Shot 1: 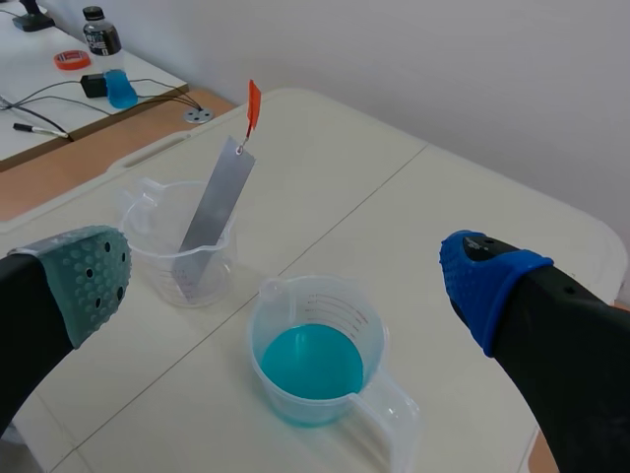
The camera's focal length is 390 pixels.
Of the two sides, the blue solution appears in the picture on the left.
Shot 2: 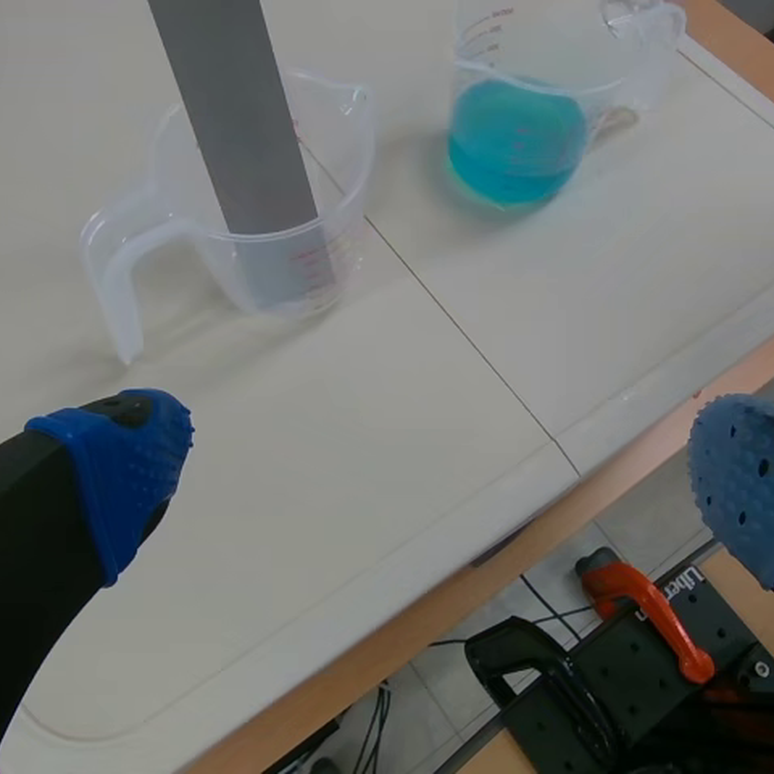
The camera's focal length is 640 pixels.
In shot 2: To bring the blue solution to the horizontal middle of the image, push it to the left.
